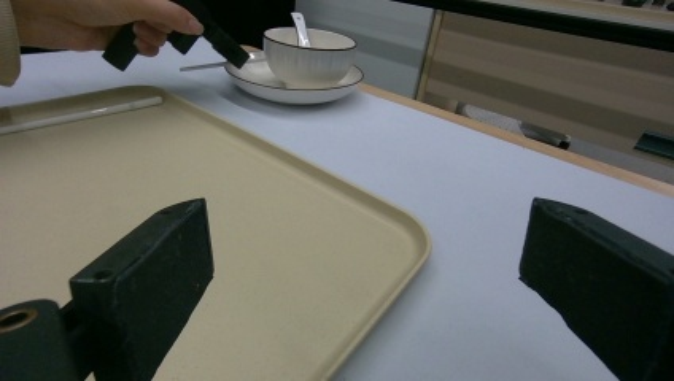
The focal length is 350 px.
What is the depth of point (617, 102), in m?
1.095
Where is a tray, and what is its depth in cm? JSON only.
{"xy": [321, 250], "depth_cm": 22.2}
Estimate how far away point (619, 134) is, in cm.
113.1
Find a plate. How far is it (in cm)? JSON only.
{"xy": [293, 97], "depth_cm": 39.1}
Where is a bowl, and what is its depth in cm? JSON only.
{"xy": [315, 67], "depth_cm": 39.2}
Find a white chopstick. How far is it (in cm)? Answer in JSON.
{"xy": [153, 100], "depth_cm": 37.3}
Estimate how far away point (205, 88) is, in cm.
44.3
